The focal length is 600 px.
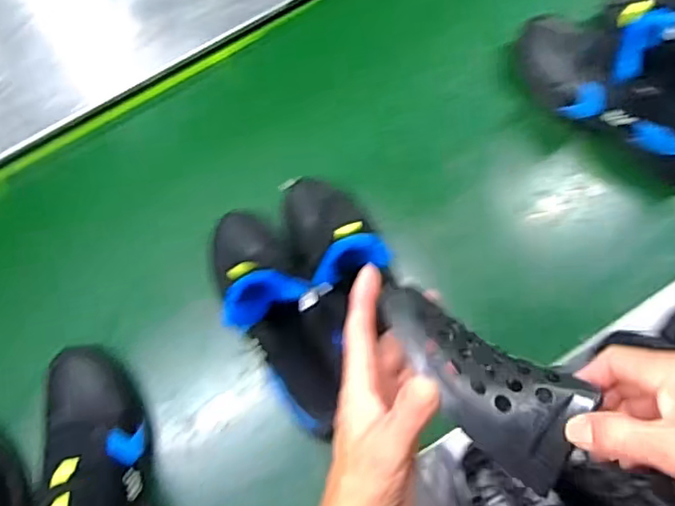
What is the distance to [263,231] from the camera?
2.394 ft

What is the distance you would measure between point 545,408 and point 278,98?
1.824 ft

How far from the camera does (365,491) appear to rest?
0.374 meters

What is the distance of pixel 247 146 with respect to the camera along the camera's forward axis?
30.21 inches

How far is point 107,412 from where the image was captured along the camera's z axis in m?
0.657

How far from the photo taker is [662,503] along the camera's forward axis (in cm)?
46.9

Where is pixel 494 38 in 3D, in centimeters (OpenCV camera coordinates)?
(20.8, -28.5, 80.8)

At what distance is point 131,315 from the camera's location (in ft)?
2.468

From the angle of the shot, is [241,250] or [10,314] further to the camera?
[10,314]

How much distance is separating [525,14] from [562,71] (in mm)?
116

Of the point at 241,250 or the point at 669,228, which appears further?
the point at 669,228

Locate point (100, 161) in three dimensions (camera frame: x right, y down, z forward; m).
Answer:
(-0.307, -0.118, 0.765)

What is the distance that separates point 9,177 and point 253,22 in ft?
1.262

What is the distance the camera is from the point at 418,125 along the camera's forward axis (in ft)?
2.650

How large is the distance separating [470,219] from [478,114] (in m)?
0.140

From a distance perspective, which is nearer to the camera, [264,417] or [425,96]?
[264,417]

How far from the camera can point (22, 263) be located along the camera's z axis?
0.777 m

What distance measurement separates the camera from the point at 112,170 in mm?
758

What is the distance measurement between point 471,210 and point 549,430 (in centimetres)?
46.9

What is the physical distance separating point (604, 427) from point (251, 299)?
0.342 metres

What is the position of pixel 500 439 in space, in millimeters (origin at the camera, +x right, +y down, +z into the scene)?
(97, 111, 356)
